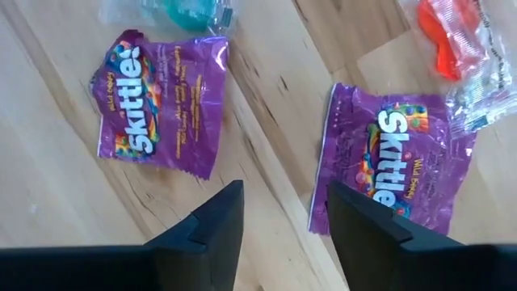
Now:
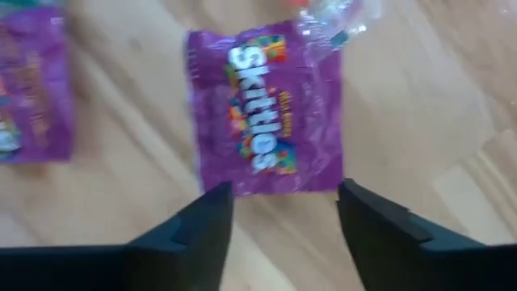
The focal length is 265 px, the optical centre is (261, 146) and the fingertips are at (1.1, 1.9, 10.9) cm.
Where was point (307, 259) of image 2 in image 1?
out of view
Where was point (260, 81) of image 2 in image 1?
[399, 146]
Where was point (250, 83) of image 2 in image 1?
[388, 146]
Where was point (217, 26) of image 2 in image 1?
[365, 84]
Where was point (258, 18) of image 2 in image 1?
[406, 86]
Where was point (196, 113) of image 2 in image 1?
[323, 156]
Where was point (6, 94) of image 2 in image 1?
[159, 105]
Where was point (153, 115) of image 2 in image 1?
[283, 149]
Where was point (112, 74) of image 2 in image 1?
[252, 103]
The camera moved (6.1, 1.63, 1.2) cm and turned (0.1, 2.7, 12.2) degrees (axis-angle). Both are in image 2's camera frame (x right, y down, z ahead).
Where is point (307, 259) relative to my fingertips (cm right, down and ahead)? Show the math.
In image 1: out of view, so can't triangulate
Estimated depth ≈ 14.0 cm
Right of the camera = (x - centre x) · depth / focal length = (307 - 261) · 14.0 / 265 = 2.4 cm
Down from the camera = (y - centre y) · depth / focal length = (259 - 146) · 14.0 / 265 = 6.0 cm
From the fingertips = (right, down, depth) - fingertips = (2.4, 6.0, 14.0) - (1.1, 1.9, 10.9) = (1.3, 4.1, 3.1) cm
If I closed now, would that point be between the fingertips? no
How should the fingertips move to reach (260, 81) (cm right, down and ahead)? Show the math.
In image 1: (399, 146)
Lens distortion: small
Without the rotation = (399, 146) rotated by (-0.1, -2.7, -12.2) degrees = (381, 119)
Shift in x = 381 - 260 = 121 px
Pixels from centre = 381 - 261 = 120 px
Depth = (focal length · move right - pixels from centre · move ahead) / shift = (265 · 6.1 - 120 · 1.2) / 121 = (1616.5 - 144) / 121 = 1472.5 / 121 = 12.2 cm
Right of the camera = (x - centre x) · depth / focal length = (260 - 261) · 12.2 / 265 = 0.0 cm
Down from the camera = (y - centre y) · depth / focal length = (81 - 146) · 12.2 / 265 = -3.0 cm
From the fingertips = (right, down, depth) - fingertips = (0.0, -3.0, 12.2) - (1.1, 1.9, 10.9) = (-1.1, -4.9, 1.3) cm
If I closed now, would that point be between the fingertips? no
